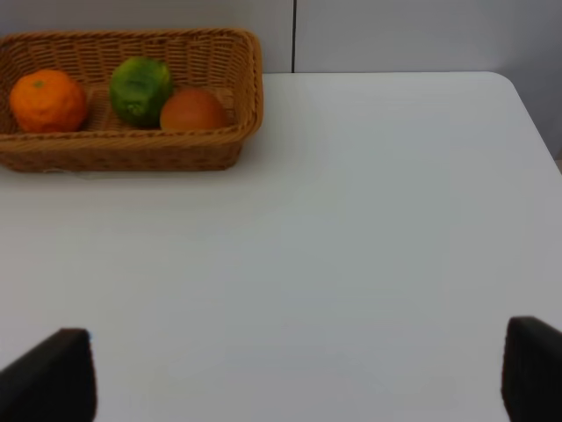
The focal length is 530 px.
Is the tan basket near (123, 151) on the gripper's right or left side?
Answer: left
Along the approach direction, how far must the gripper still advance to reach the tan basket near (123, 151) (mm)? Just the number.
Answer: 400
